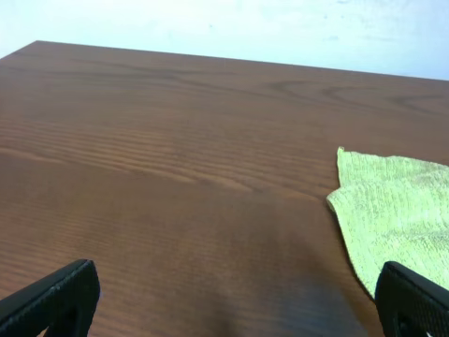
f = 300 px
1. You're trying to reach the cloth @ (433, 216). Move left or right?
Confirmed: right.
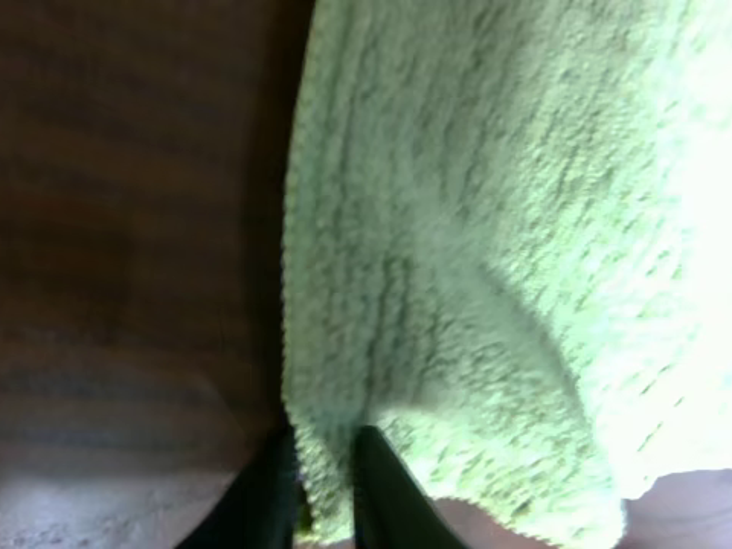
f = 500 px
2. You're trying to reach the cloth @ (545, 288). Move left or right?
Confirmed: right.
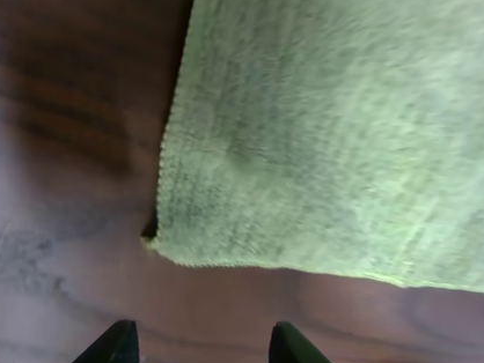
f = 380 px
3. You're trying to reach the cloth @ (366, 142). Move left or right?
Confirmed: right.
